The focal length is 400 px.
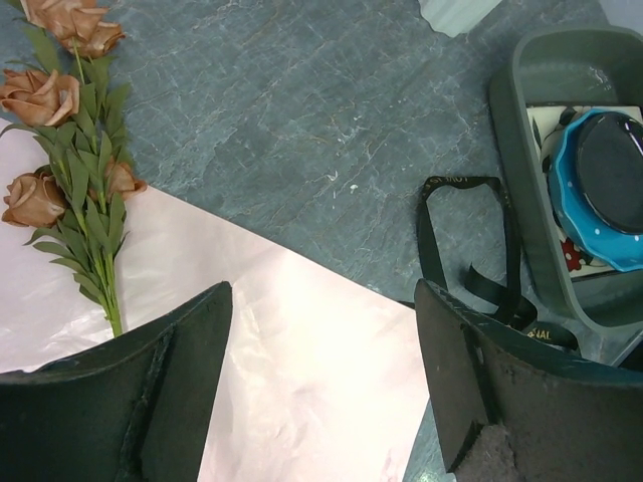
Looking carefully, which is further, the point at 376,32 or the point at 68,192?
the point at 376,32

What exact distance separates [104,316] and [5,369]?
0.245 ft

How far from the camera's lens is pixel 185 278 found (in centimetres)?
34.4

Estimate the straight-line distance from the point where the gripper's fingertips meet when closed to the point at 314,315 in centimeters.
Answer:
23.5

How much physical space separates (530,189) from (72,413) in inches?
18.24

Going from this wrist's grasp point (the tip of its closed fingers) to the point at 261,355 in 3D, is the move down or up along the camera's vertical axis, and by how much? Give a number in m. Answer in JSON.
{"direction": "down", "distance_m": 0.085}

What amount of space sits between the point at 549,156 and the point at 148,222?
1.451ft

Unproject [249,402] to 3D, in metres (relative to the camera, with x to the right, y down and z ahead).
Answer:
(-0.069, 0.142, 0.349)

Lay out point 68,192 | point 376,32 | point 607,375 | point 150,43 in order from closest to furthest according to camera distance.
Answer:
point 607,375 → point 68,192 → point 150,43 → point 376,32

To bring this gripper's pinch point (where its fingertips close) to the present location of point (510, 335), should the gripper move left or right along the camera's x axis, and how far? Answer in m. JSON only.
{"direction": "right", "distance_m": 0.046}

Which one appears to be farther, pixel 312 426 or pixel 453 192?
pixel 453 192

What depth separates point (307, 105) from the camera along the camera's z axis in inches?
15.88

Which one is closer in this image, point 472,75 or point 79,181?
point 79,181

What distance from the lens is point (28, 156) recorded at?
0.316 m

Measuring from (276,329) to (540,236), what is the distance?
30.4 centimetres

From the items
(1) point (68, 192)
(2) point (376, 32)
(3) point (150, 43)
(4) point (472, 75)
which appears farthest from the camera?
(4) point (472, 75)

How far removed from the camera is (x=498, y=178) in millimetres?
470

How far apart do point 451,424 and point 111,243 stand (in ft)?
0.942

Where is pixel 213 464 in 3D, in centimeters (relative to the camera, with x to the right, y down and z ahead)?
(-9.7, 19.0, 33.3)

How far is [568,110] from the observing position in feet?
1.559

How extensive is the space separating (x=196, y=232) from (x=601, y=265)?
1.506ft

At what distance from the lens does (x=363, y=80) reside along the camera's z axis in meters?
0.428

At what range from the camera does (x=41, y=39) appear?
28.6cm

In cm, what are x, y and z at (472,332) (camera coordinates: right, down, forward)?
(3.5, 2.2, 9.5)

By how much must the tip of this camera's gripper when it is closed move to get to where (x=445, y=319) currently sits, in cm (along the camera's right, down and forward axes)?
(3.6, 0.4, -3.7)

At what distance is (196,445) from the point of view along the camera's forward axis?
0.111 metres

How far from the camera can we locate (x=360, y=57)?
1.412 ft
